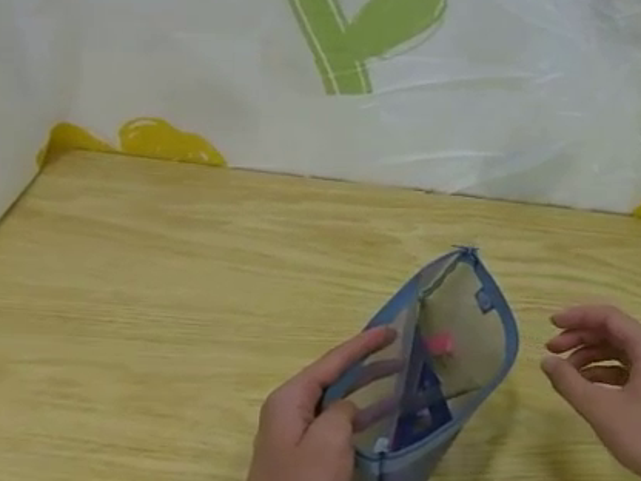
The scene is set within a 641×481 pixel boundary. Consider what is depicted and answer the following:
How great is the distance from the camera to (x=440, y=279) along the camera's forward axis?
24.07 inches

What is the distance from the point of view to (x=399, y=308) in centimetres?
53.2

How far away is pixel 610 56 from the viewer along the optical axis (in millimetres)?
550

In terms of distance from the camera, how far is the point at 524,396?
1.883 feet

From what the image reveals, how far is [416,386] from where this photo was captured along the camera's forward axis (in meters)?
0.567

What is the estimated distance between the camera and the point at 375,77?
650 millimetres

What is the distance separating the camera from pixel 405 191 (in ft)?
2.463

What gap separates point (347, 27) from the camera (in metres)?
0.611

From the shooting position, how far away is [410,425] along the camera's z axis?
563mm
